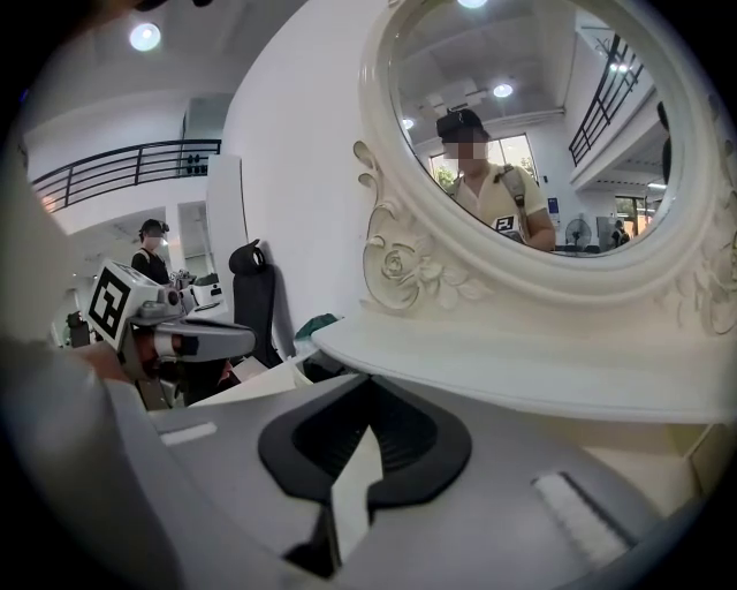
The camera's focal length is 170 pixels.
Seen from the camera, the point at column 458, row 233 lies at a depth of 19.6 centimeters.
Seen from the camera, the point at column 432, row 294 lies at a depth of 25.6 centimeters.
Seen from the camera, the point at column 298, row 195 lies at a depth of 50.6 centimeters.
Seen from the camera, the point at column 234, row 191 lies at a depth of 96.6 centimeters.
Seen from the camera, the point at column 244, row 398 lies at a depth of 25.4 centimeters.
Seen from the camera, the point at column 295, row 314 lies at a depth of 74.7 centimeters.
